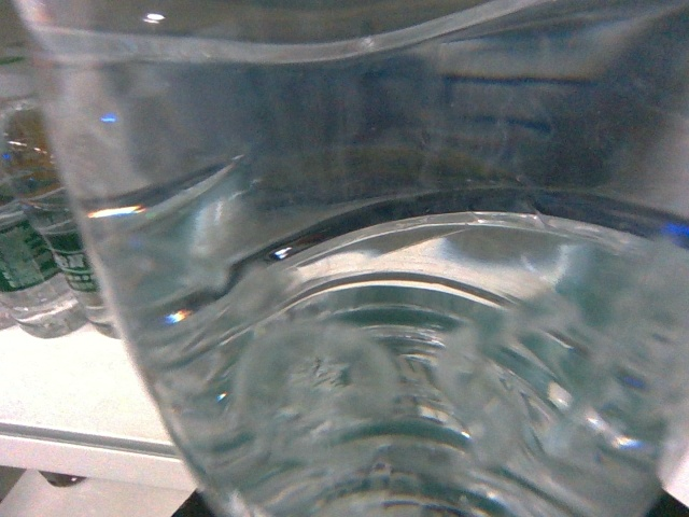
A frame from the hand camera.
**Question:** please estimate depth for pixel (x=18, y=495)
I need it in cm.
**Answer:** Estimated at 59.2 cm.

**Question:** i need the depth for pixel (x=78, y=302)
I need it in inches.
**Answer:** Somewhere near 15.2 in.

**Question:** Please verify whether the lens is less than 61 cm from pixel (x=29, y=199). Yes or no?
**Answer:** yes

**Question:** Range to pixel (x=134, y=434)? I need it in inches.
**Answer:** It's roughly 12.3 in from the lens.

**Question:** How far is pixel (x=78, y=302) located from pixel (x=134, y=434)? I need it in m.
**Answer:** Roughly 0.147 m.

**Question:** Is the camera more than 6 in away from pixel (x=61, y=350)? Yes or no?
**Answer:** yes

